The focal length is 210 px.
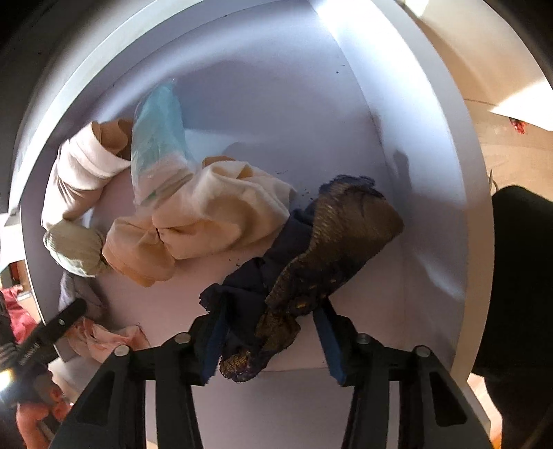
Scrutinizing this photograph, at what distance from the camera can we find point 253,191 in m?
0.12

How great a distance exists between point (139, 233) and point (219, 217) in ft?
0.25

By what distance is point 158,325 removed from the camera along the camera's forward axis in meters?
0.18

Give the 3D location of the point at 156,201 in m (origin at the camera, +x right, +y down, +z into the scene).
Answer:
(-0.082, -0.027, 0.131)

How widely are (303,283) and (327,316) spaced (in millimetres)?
21

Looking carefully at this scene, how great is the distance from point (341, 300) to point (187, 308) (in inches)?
5.12

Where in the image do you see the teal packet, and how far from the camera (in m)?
[159,138], 0.127 m

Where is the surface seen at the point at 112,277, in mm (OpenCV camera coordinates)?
(-184, 43, 189)

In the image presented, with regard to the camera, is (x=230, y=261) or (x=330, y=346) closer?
(x=330, y=346)

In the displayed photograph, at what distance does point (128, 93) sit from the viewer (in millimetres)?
184

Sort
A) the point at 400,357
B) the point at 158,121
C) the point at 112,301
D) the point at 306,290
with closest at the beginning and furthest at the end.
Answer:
the point at 400,357 < the point at 306,290 < the point at 158,121 < the point at 112,301

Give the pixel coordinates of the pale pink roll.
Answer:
(79, 166)

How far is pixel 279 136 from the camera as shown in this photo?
0.514ft

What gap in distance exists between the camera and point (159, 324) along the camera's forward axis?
0.588 feet

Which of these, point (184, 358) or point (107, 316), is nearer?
point (184, 358)

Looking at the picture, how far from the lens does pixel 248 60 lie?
0.15m

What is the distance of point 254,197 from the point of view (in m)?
0.12

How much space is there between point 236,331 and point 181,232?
0.258 feet

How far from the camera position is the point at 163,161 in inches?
4.88
